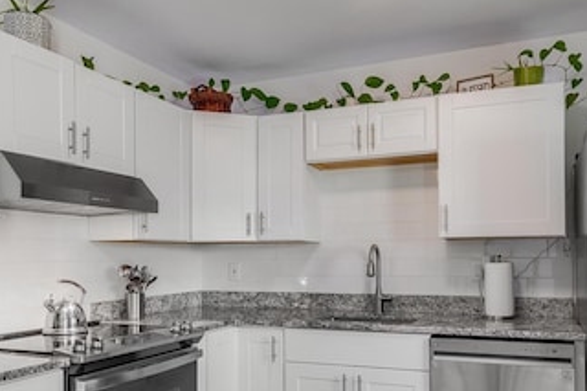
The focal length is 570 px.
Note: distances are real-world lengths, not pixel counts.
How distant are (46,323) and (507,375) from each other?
7.18 feet

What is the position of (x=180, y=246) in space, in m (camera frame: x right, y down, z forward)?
(-0.76, 0.36, 3.81)

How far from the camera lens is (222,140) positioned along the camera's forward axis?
3.55 metres

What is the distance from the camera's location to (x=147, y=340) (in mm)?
2384

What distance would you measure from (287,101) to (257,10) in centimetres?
104

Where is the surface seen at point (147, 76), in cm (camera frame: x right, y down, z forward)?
(-92, -74, 370)

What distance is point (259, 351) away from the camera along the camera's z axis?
3125 mm

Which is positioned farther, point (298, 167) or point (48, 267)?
point (298, 167)

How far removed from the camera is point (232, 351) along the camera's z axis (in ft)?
10.2

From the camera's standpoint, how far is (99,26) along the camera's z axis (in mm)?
3156

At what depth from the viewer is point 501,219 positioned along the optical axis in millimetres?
2949

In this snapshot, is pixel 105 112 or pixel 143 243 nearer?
pixel 105 112

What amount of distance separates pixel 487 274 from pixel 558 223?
0.46 metres

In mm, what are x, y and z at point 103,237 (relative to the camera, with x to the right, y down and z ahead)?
(-1015, 234, 3039)

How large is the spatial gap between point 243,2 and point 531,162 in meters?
1.66

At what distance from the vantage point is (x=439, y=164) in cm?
311

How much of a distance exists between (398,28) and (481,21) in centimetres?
43

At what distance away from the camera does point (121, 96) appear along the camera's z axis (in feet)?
9.55

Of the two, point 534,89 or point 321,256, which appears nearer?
point 534,89

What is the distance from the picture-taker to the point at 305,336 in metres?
3.01

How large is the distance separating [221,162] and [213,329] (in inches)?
42.1
